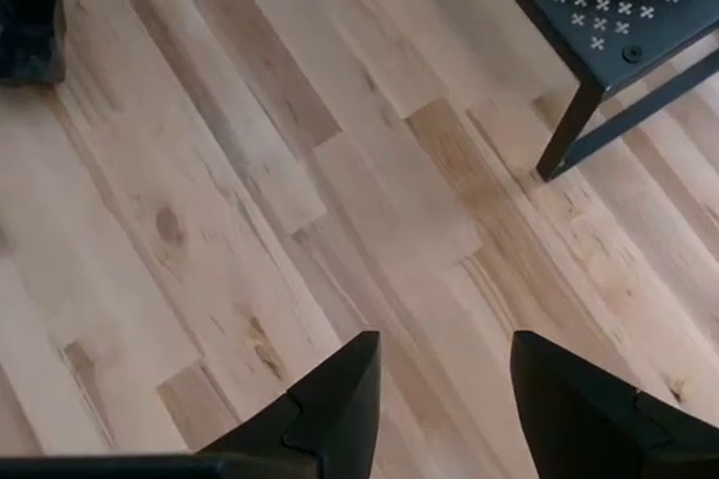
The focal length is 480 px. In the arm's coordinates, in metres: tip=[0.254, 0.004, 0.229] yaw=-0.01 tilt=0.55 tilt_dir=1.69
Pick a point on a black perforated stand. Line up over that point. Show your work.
Black perforated stand: at (613, 37)
Spot straight below the gripper: (448, 353)
Offset right in the image ≈ 0.084 m
Offset up in the image ≈ 0.155 m
Image right, in the arm's axes = (cos(yaw), sin(yaw)) = (cos(-0.01), sin(-0.01)) = (1.000, -0.010)
Image up, in the arm's axes = (-sin(yaw), cos(yaw)) = (0.010, 1.000)
Move = offset right × image right + offset up × image up = 0.084 × (1.000, -0.010) + 0.155 × (0.010, 1.000) = (0.086, 0.154) m
Goal = tip + move = (0.254, 0.004) + (0.086, 0.154) = (0.340, 0.158) m
Distance to move = √(0.086² + 0.154²) = 0.176 m
Lined up before the move (within 0.02 m)? 0.176 ≥ 0.02, so no
